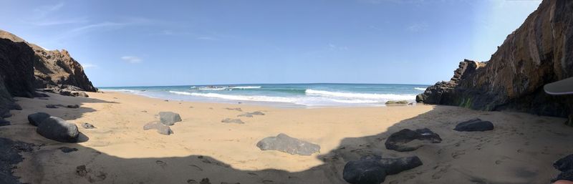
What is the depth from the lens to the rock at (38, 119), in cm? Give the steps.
Opposite edges: (30, 124), (46, 112)
Real size parallel to the image plane ~ 31.4 cm
Size in the image = sqrt((46 - 30)**2 + (124 - 112)**2) = 20 px
Focal length ~ 310 px
Depth = focal length * real size / size in the image = 310 * 31.4 / 20 = 486.7 cm
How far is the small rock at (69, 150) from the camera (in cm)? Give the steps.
Opposite edges: (58, 149), (78, 149)
Real size parallel to the image plane ~ 26.2 cm
Size in the image = 78 - 58 = 20 px
Depth = focal length * real size / size in the image = 310 * 26.2 / 20 = 406.1 cm
